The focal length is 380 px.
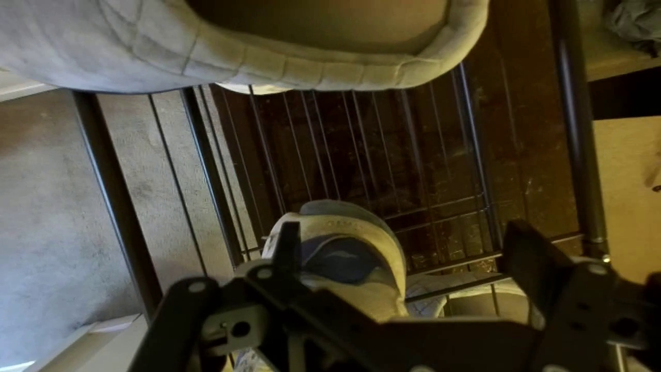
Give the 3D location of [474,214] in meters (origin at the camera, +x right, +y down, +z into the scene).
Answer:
(0.209, 0.038, 0.559)

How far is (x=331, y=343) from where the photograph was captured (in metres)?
0.082

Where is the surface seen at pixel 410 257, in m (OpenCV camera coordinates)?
(0.117, 0.104, 0.571)

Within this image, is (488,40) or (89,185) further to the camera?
(89,185)

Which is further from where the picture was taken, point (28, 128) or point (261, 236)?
point (28, 128)

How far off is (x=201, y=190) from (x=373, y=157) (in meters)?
0.977

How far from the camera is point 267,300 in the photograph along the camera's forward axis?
0.342 ft

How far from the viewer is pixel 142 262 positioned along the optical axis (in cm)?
24.2

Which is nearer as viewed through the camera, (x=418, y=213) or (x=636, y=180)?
(x=418, y=213)

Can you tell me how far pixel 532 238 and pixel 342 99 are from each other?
0.434 m

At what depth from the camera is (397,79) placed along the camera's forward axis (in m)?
0.187

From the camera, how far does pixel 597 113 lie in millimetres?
993

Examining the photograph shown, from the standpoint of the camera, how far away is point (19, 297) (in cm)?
147.4

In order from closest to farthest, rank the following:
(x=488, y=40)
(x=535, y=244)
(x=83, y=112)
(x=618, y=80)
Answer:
1. (x=535, y=244)
2. (x=83, y=112)
3. (x=488, y=40)
4. (x=618, y=80)

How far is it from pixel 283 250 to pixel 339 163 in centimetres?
43.1

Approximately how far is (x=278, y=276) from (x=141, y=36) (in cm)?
10.6

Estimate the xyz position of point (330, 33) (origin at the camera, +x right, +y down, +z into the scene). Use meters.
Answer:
(-0.001, -0.078, 0.190)

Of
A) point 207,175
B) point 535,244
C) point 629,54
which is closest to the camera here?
point 535,244

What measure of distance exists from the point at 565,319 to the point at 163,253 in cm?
151.2

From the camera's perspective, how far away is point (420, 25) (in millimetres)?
194

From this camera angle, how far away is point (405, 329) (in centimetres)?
9.1

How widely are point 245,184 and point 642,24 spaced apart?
138.7cm

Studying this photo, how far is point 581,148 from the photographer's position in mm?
227
